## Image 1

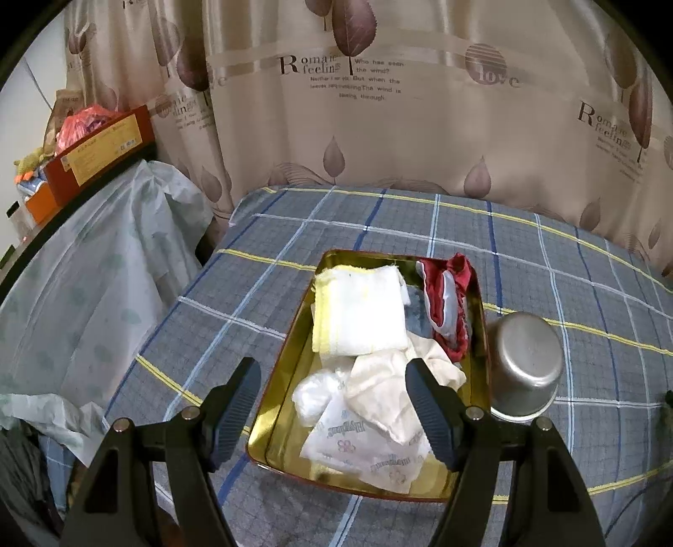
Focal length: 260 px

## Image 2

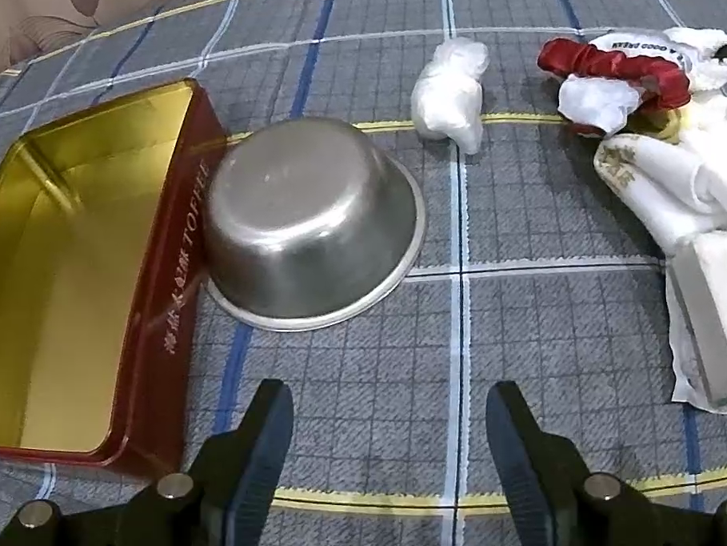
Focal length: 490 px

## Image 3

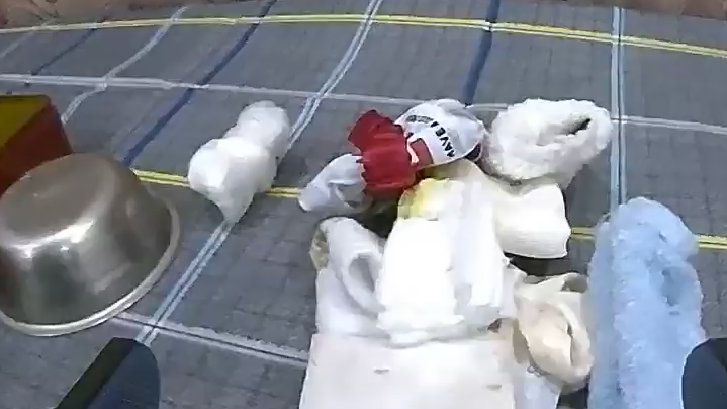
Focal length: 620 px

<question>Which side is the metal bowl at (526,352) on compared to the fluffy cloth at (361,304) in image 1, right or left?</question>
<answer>right</answer>
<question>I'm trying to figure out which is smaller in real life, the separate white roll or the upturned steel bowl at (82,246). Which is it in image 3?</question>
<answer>separate white roll</answer>
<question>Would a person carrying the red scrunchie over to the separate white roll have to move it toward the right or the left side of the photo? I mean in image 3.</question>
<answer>left</answer>
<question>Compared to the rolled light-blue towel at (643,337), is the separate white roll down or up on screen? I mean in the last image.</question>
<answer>up</answer>
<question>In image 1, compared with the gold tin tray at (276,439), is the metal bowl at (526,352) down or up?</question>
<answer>up</answer>
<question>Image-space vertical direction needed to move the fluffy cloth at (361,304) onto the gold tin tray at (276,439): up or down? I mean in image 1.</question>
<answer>down</answer>
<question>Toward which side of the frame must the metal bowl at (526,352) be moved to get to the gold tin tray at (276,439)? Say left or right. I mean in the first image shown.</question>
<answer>left</answer>
